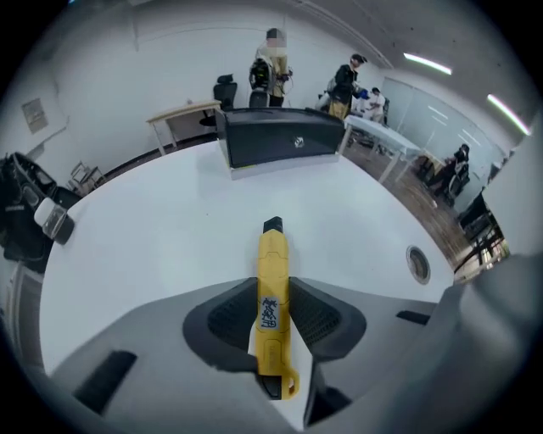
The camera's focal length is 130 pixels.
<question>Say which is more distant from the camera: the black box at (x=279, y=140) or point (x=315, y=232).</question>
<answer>black box at (x=279, y=140)</answer>
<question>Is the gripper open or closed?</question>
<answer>The gripper is closed around the object it is holding.</answer>
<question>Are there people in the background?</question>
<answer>Yes, there are several people in the background.</answer>
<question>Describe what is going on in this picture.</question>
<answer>A gripper holds a yellow utility knife above a white table, with a dark box at the far side of the table. Behind it is a white-walled room with several people, other tables and chairs. Bright strip lights run along the ceiling on the right.</answer>
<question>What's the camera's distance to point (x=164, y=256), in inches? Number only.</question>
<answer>4.7</answer>
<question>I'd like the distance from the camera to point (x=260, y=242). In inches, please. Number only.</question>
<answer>5.1</answer>
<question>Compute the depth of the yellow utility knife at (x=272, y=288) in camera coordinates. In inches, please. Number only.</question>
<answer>4.2</answer>
